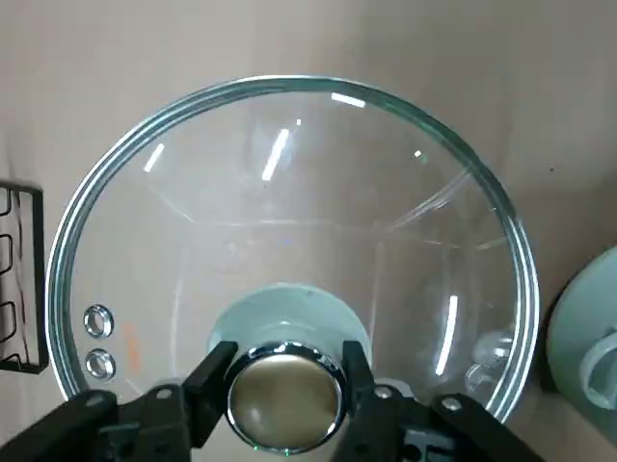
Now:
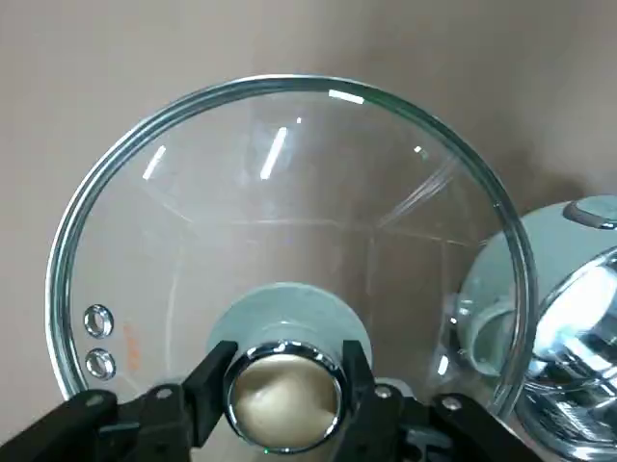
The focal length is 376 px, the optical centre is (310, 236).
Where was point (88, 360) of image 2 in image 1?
moved
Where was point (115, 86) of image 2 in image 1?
hidden
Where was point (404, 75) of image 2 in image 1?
[504, 90]
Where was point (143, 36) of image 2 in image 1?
[242, 50]
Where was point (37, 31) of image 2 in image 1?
[139, 47]
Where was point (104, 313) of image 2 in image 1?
moved
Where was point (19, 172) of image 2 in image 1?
hidden
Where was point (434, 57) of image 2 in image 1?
[537, 72]
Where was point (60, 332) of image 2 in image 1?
moved
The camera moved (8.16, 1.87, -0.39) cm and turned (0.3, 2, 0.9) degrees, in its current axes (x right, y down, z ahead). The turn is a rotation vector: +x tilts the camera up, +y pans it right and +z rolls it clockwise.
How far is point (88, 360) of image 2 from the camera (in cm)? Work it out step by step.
In image 1: it moved, so can't triangulate
Depth ≈ 18.6 cm
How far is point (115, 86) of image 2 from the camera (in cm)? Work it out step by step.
In image 1: hidden, so can't triangulate
Depth ≈ 37.2 cm
